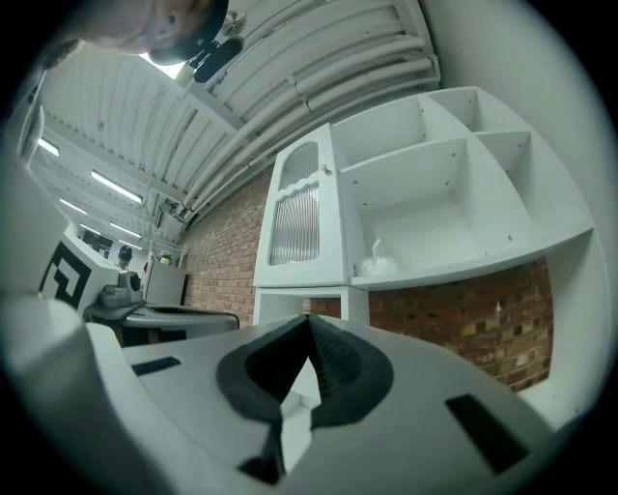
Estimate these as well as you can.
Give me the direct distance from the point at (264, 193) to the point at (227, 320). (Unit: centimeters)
127.2 centimeters
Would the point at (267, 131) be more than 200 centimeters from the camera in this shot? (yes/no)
no
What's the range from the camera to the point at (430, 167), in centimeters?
32.9 centimeters
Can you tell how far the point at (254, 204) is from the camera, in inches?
49.5 inches
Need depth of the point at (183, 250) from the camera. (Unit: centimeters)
210.4 centimeters
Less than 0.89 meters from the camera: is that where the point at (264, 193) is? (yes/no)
no
